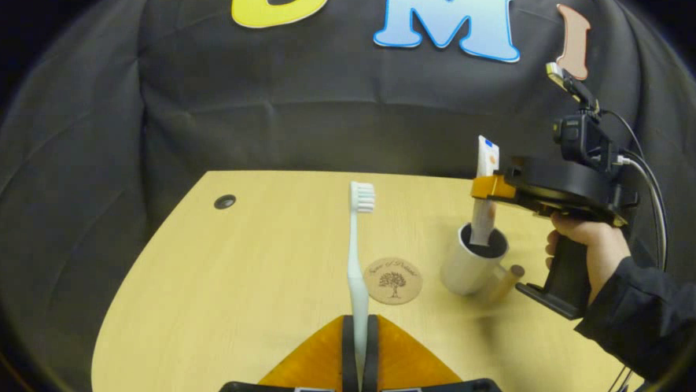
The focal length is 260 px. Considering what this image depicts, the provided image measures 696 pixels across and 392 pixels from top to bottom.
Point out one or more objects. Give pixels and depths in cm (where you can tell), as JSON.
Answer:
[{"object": "coaster", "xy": [393, 280], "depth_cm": 41.5}, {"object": "paste", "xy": [483, 220]}, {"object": "desk", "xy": [234, 280], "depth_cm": 39.5}, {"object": "cup", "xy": [472, 260], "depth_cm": 32.7}, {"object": "brush", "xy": [359, 294]}]

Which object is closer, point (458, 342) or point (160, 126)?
point (458, 342)

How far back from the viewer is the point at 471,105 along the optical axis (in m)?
0.684

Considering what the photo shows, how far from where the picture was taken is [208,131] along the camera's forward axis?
0.886m

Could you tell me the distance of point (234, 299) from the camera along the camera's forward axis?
0.360 m

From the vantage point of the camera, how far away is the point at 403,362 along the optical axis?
7.8cm

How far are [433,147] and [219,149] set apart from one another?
834 millimetres

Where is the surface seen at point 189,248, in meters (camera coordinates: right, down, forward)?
(-0.357, 0.125, 0.466)

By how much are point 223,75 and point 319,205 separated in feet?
2.256

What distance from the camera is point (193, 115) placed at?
84.7cm

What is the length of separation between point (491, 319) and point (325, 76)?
84.8 centimetres

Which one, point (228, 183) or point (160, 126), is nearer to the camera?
point (228, 183)

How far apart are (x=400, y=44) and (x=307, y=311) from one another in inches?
32.34

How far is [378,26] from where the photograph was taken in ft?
1.985

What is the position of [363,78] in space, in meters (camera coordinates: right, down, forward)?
(0.045, -0.425, 0.712)

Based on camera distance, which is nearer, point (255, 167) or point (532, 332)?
point (532, 332)

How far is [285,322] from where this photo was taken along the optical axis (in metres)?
0.328

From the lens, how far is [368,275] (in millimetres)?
427
